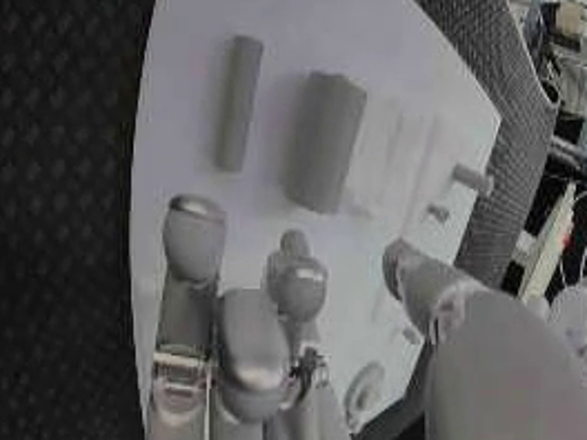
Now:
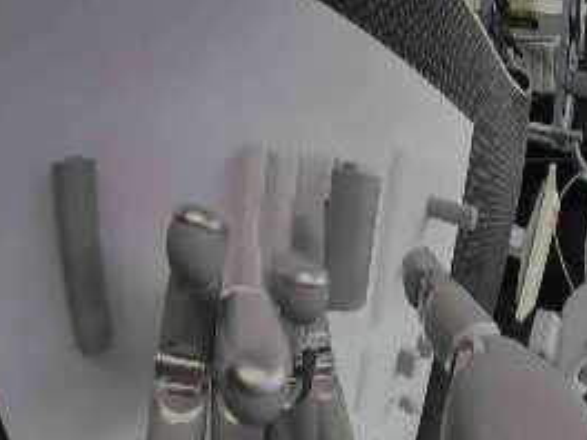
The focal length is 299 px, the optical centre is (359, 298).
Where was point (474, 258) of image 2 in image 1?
[484, 237]
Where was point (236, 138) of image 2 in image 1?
[335, 68]
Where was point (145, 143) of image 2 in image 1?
[280, 47]
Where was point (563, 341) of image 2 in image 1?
[551, 323]
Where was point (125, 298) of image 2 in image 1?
[241, 149]
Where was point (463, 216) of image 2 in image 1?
[482, 185]
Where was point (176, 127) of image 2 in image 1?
[301, 45]
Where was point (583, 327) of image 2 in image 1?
[568, 318]
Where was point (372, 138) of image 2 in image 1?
[422, 101]
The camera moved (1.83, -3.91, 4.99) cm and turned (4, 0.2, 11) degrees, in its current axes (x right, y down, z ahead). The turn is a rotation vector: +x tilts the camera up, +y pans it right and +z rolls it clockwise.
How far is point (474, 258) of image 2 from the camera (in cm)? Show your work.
In image 1: (484, 237)
Lens distortion: too large to triangulate
Depth ≈ 43.1 cm
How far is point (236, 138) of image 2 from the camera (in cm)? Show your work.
In image 1: (335, 68)
Lens distortion: too large to triangulate
Depth ≈ 11.5 cm
